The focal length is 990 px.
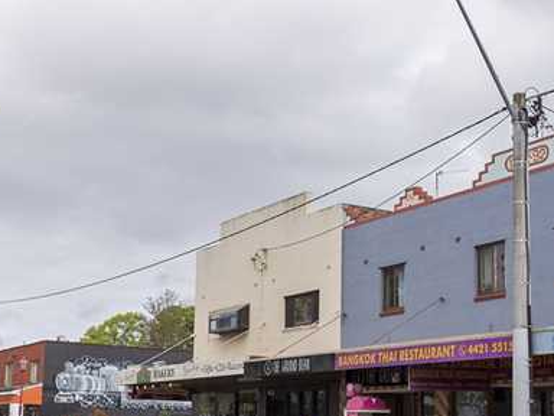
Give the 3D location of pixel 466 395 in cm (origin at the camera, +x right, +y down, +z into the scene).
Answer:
(481, 473, 2468)

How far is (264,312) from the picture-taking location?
102 feet

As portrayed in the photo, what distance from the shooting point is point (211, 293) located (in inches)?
1358

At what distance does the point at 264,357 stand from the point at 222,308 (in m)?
3.82

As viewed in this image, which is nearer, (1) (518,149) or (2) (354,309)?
(1) (518,149)

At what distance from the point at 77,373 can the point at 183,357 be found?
6385mm

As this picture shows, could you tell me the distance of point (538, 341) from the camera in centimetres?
1844

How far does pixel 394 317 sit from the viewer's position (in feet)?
85.3

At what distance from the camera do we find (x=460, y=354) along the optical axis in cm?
2023

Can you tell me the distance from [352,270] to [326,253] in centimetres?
139

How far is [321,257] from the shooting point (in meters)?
29.1

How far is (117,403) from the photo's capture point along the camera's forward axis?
58998 mm

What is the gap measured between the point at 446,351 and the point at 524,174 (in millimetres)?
4402

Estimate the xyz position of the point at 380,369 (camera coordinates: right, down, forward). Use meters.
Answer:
(2.77, 4.31, 26.22)

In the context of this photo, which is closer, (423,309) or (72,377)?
(423,309)

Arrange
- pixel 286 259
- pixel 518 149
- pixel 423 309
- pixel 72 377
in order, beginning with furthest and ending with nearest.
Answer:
pixel 72 377 → pixel 286 259 → pixel 423 309 → pixel 518 149

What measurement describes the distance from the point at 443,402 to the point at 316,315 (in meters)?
5.27

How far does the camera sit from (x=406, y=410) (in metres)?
26.4

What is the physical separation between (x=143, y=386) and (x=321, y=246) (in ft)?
30.5

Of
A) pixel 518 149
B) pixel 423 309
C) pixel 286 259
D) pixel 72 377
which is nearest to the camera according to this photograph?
pixel 518 149

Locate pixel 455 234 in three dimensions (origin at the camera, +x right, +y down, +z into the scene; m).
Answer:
(4.42, 0.67, 24.47)

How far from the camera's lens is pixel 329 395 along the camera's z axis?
96.6ft
